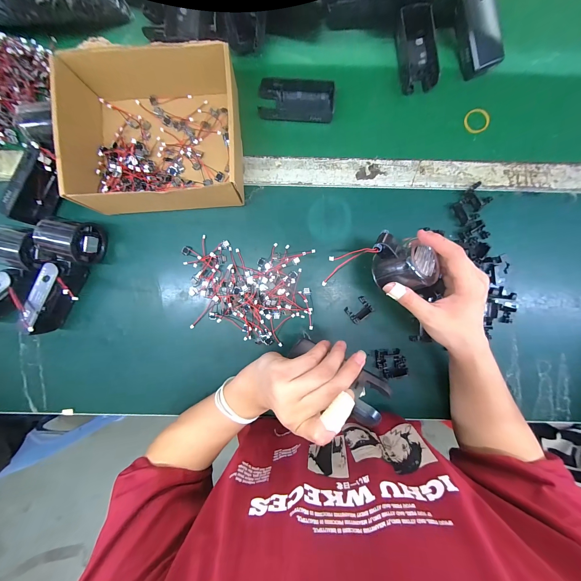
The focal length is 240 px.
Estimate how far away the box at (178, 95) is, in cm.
32.8
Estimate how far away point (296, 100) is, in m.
0.344
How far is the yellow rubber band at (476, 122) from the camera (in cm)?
37.2
